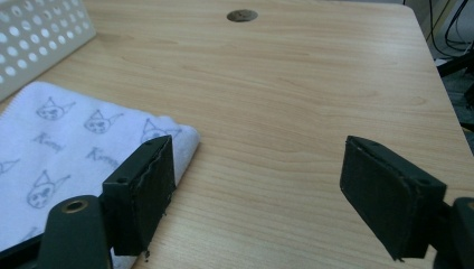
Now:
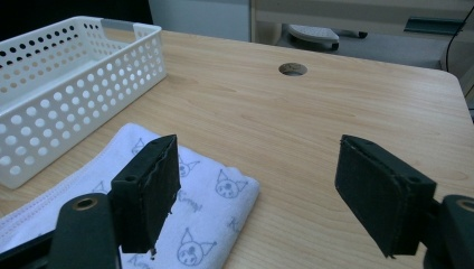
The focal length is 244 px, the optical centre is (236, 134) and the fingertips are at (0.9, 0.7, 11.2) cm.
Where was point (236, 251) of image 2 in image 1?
[171, 211]
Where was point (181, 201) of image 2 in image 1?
[96, 159]
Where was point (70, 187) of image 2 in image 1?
out of view
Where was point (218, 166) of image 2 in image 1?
[145, 116]
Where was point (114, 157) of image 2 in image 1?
[14, 122]
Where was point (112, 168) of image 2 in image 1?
[11, 135]
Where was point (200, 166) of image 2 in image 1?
[123, 119]
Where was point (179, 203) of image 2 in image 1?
[94, 162]
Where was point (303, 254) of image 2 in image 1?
[251, 203]
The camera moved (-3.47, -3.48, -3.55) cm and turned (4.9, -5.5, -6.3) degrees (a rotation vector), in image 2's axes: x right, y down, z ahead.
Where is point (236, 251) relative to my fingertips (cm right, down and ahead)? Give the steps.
Match in image 1: (171, 211)
Lens distortion: small
Without the rotation = (171, 211) rotated by (-4.9, 5.5, 6.3) degrees = (185, 226)
Shift in x = 185 - 236 = -51 px
Pixels from centre = 185 - 236 = -51 px
Depth = (focal length * move right - pixels from centre * move ahead) / shift = (244 * (-3.47) - (-51) * (-3.55)) / (-51) = (-846.68 - 181.05) / (-51) = -1027.73 / (-51) = 20.2 cm
Right of the camera = (x - centre x) * depth / focal length = (236 - 236) * 20.2 / 244 = 0.0 cm
Down from the camera = (y - centre y) * depth / focal length = (251 - 134) * 20.2 / 244 = 9.7 cm
From the fingertips = (right, down, depth) - fingertips = (0.0, 9.7, 20.2) - (0.9, 0.7, 11.2) = (-0.9, 9.0, 9.0) cm
If I closed now, would that point be between the fingertips? no
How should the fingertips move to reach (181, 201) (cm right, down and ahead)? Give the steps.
Match in image 1: (96, 159)
Lens distortion: small
Without the rotation = (96, 159) rotated by (-4.9, 5.5, 6.3) degrees = (122, 165)
Shift in x = 122 - 181 = -59 px
Pixels from centre = 122 - 236 = -114 px
Depth = (focal length * move right - pixels from centre * move ahead) / shift = (244 * (-3.47) - (-114) * (-3.55)) / (-59) = (-846.68 - 404.7) / (-59) = -1251.38 / (-59) = 21.2 cm
Right of the camera = (x - centre x) * depth / focal length = (181 - 236) * 21.2 / 244 = -4.8 cm
Down from the camera = (y - centre y) * depth / focal length = (201 - 134) * 21.2 / 244 = 5.8 cm
From the fingertips = (right, down, depth) - fingertips = (-4.8, 5.8, 21.2) - (0.9, 0.7, 11.2) = (-5.7, 5.1, 10.0) cm
If I closed now, would that point be between the fingertips? no
